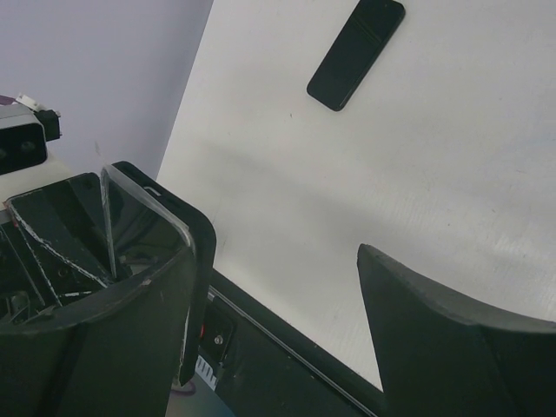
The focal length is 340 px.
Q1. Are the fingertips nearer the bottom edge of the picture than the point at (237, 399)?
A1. No.

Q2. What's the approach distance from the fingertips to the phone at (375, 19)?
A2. I'd say 37.4 centimetres.

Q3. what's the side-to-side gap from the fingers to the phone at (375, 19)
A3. It comes to 12.2 centimetres right.

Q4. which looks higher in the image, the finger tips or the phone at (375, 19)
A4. The phone at (375, 19) is higher in the image.

